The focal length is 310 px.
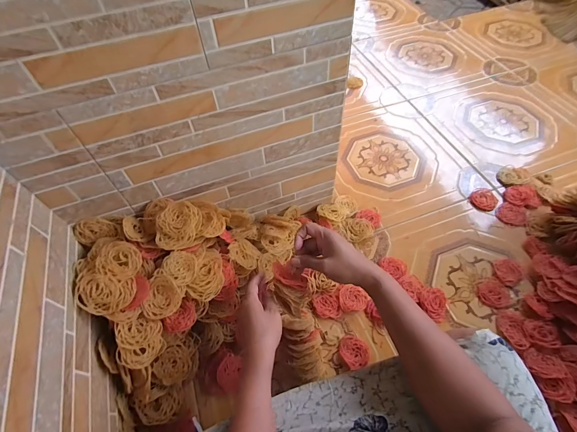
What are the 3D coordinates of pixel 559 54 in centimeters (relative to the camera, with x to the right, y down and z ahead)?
(98.0, -58.5, 113.4)

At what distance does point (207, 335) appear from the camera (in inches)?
22.27

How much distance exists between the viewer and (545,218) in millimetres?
700

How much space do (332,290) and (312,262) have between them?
0.19 m

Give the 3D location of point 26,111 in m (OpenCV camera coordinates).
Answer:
(-0.312, -0.125, 0.374)

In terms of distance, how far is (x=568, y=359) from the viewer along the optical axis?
1.772 ft

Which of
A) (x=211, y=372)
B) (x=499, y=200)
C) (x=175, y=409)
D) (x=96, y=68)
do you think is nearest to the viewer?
(x=96, y=68)

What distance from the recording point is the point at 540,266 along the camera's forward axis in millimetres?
644

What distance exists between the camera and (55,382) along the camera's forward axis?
1.234 ft

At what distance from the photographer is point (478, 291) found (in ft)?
2.07

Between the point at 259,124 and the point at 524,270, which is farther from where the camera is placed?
the point at 524,270

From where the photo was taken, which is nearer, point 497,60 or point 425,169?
point 425,169

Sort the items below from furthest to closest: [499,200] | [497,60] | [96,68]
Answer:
[497,60] > [499,200] > [96,68]

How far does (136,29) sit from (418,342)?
1.647 feet

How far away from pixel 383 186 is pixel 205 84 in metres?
0.53

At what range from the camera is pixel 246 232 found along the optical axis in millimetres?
648

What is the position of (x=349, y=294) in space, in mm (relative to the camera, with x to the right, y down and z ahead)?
(124, 159, 637)

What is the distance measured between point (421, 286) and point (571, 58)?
1.13 metres

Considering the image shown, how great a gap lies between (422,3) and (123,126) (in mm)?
1760

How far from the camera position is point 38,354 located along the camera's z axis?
1.193ft

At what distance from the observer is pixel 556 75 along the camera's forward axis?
41.62 inches

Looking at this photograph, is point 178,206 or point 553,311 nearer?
point 178,206

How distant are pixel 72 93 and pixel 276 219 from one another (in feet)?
1.36
